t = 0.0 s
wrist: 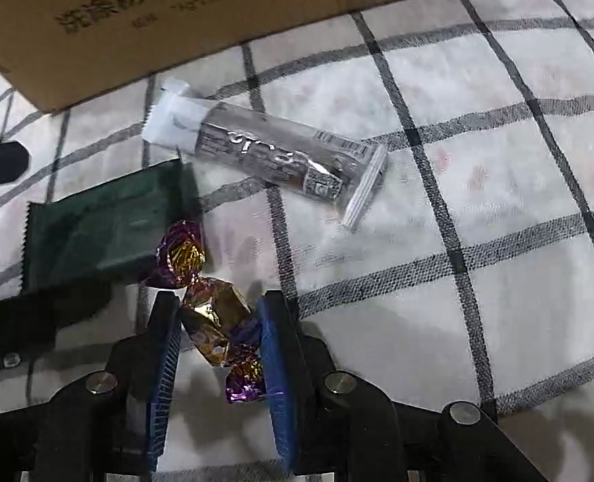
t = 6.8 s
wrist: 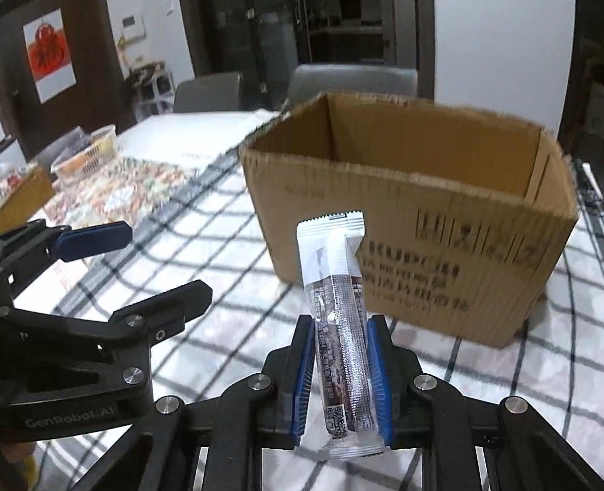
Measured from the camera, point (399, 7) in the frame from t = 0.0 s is 19.0 centimeters away.
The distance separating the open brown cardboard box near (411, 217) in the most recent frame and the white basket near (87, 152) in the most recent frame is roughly 94.0 centimeters.
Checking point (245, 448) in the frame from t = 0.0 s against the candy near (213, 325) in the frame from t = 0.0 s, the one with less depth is the candy near (213, 325) in the frame from t = 0.0 s.
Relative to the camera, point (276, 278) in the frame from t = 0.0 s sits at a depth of 15.4 centimeters.
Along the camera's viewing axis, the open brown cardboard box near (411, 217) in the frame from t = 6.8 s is 17.3 centimeters out.
